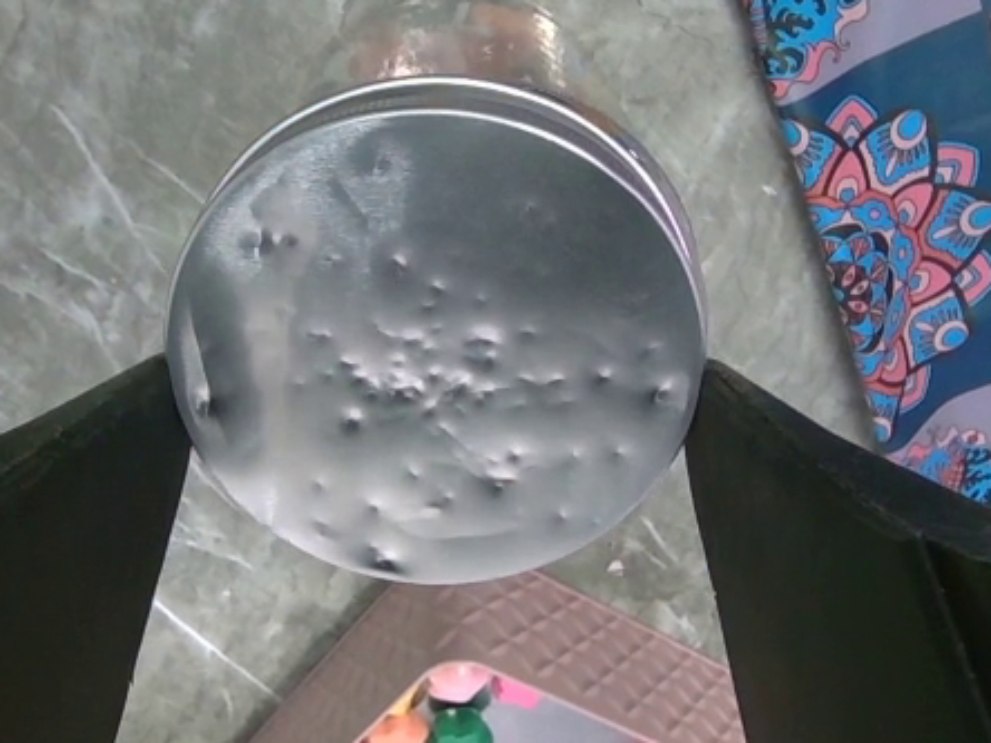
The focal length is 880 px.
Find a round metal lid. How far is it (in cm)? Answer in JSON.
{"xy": [436, 351], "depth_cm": 13.3}
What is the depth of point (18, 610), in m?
0.092
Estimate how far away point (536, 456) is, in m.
0.139
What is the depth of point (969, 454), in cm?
28.3
